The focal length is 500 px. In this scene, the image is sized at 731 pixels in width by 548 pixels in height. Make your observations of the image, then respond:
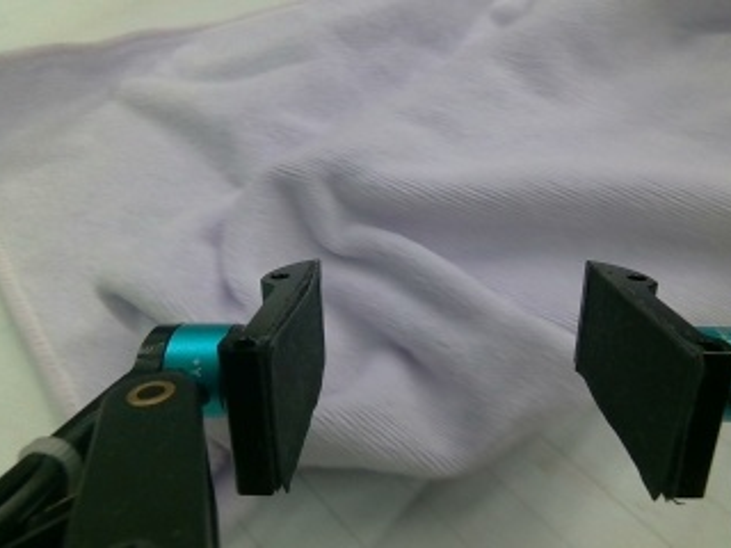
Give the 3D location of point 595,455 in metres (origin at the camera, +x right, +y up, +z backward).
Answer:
(0.070, -0.055, -0.146)

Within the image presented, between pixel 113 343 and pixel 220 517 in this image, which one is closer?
pixel 220 517

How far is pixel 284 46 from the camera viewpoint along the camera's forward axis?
0.259 meters

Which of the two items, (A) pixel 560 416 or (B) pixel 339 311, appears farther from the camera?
(B) pixel 339 311

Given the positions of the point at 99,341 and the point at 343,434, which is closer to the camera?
the point at 343,434

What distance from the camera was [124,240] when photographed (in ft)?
0.631

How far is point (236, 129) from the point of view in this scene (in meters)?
0.225

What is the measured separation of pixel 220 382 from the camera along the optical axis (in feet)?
0.263

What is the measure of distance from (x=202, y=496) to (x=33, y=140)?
0.734 ft

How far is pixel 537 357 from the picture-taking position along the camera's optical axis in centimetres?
13.8

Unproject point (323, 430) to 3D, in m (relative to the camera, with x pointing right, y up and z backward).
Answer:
(-0.012, -0.044, -0.141)

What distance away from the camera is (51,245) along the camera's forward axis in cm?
19.1

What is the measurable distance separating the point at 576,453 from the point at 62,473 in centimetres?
13.4

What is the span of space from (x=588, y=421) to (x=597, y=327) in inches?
2.88

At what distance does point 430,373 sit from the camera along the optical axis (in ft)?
0.497

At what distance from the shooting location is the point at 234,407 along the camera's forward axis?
0.241ft

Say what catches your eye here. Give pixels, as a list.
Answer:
- wrinkled towel (492, 172)

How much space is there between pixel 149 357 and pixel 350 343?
0.086 metres
